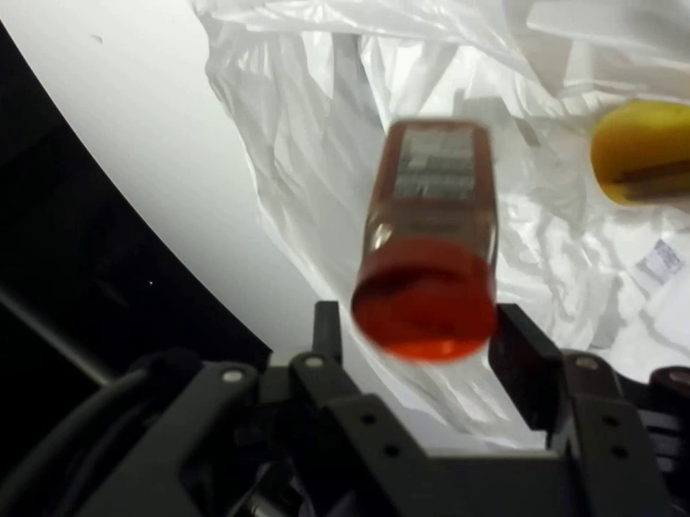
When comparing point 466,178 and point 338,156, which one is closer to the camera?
point 466,178

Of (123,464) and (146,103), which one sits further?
(146,103)

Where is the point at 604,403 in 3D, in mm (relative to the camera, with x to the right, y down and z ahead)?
(50, 28, 103)

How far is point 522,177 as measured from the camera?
24.8 cm

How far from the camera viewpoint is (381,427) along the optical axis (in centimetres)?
9.3

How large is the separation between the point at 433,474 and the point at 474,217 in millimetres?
92

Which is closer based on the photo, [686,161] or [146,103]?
[686,161]

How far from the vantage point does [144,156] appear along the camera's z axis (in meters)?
0.574

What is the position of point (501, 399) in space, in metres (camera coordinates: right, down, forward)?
(0.090, 0.082, 0.310)

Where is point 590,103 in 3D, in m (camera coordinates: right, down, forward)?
(0.099, -0.063, 0.219)

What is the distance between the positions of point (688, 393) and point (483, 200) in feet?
0.241

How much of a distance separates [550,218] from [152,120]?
1.279 ft

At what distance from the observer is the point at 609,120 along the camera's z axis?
20.1 centimetres

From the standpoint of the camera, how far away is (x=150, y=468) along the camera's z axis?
8.7cm

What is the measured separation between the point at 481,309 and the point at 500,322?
2.3 cm

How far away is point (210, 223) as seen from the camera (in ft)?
1.942

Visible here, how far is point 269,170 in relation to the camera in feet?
0.835

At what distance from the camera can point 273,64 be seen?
9.69 inches

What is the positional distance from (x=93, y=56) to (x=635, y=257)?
1.536 ft

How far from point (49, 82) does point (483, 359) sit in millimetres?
564

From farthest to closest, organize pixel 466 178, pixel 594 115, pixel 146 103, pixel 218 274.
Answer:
pixel 218 274, pixel 146 103, pixel 594 115, pixel 466 178

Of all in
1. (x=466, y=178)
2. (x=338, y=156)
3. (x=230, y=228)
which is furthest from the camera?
(x=230, y=228)

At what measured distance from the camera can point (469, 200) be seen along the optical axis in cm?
16.1
